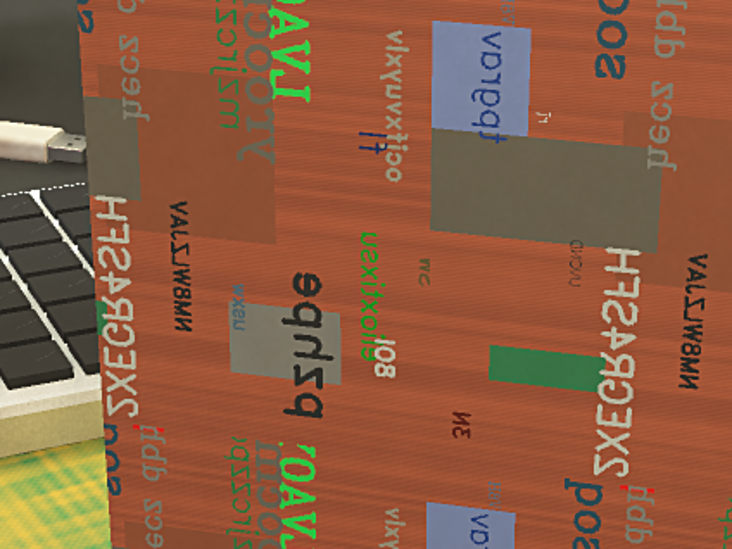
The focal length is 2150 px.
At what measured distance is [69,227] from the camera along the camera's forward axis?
59.3 cm

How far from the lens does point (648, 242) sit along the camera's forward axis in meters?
0.248

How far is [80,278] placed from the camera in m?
0.562

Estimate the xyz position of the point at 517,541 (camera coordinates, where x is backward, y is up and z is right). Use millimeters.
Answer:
(-269, -33, 19)

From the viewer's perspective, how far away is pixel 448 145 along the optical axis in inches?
9.83

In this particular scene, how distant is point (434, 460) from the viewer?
0.877 feet

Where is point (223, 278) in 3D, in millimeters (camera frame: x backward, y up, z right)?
(-264, -1, -17)

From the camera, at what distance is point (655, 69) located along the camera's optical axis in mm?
240

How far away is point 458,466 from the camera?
26.7 centimetres

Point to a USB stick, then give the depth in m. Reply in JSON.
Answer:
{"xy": [30, 144], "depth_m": 0.678}

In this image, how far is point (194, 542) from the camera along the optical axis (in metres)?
0.282
